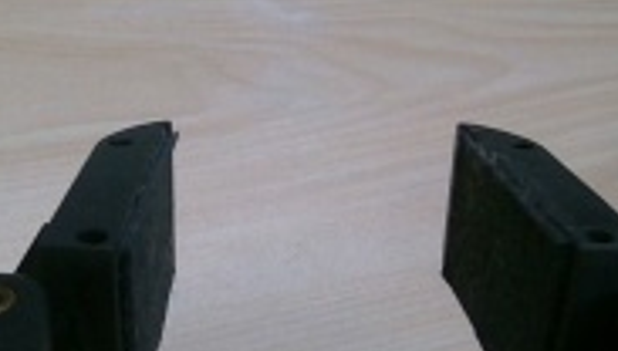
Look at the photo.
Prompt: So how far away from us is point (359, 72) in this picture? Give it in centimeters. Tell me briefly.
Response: Roughly 26.4 centimetres from the viewpoint.

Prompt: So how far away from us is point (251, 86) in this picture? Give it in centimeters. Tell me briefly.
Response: Roughly 24.5 centimetres from the viewpoint.

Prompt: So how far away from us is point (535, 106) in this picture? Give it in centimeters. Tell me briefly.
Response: Roughly 28.2 centimetres from the viewpoint.

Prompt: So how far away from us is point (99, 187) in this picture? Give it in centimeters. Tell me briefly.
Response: Roughly 9.1 centimetres from the viewpoint.

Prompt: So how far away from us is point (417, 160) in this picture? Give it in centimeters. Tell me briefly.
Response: Roughly 24.8 centimetres from the viewpoint.

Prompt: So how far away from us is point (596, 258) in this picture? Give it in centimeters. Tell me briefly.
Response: Roughly 8.1 centimetres from the viewpoint.

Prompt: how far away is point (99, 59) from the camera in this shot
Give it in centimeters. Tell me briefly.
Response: Roughly 23.2 centimetres.

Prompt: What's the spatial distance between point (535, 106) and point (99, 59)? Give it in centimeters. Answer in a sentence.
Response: I'd say 16.1 centimetres.

